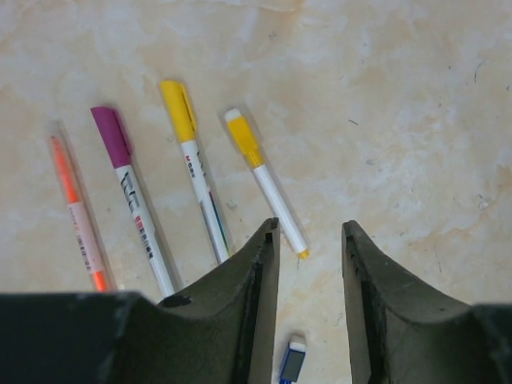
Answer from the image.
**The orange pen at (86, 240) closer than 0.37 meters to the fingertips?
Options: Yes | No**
Yes

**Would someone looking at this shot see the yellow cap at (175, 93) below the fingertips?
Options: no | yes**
no

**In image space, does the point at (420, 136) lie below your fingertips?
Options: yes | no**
no

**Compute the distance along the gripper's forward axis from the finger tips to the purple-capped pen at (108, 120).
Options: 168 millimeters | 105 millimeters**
105 millimeters

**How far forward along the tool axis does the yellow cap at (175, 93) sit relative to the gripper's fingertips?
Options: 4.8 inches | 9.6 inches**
4.8 inches

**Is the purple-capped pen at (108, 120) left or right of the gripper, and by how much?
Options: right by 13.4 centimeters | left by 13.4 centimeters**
left by 13.4 centimeters

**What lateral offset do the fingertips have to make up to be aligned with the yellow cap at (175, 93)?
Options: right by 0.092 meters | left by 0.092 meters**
left by 0.092 meters

